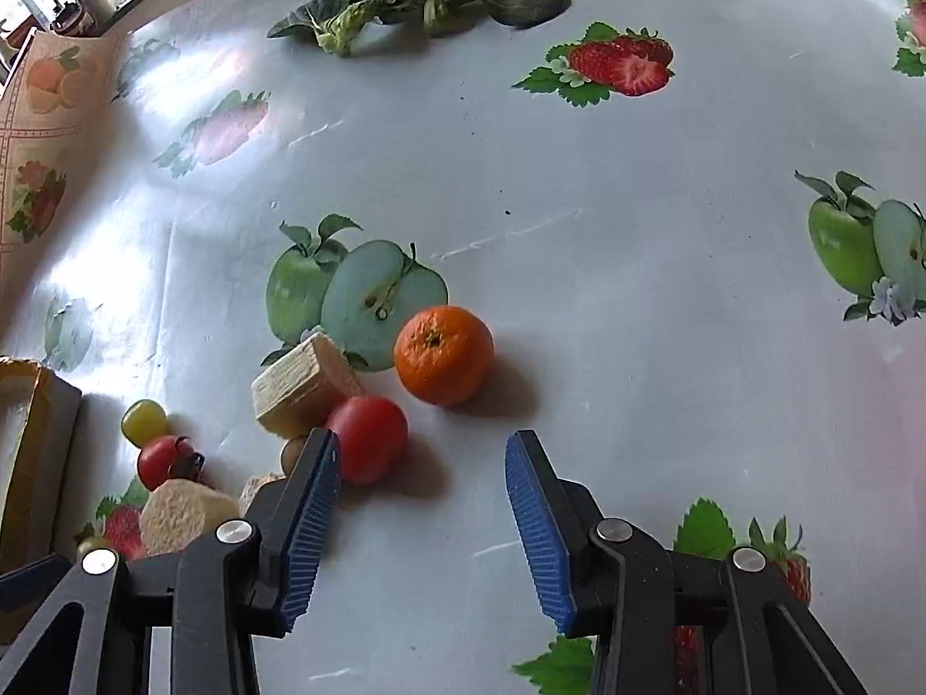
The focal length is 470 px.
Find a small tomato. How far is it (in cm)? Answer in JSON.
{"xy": [368, 438], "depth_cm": 15.8}
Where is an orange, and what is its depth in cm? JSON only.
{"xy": [443, 354], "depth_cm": 16.0}
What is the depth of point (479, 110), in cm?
23.5
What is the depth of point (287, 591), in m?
0.068
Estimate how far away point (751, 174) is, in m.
0.167
